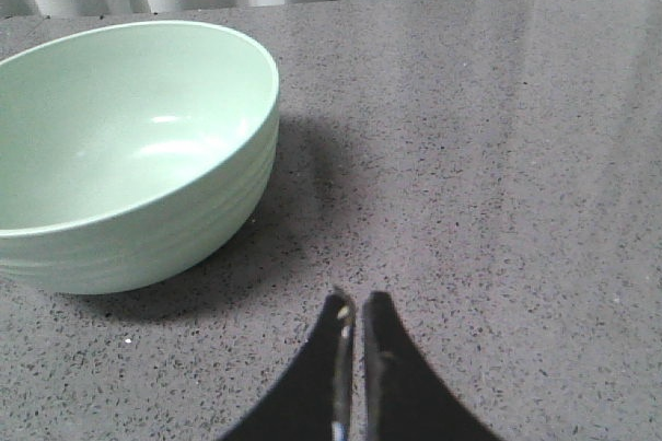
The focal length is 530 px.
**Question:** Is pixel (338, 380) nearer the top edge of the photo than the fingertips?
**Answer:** no

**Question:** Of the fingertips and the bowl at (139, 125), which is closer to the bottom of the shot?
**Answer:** the fingertips

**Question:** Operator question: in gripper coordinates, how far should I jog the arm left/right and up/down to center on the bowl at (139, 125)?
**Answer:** left: 0.150 meters and down: 0.025 meters

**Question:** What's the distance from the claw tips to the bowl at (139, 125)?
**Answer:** approx 0.318 meters

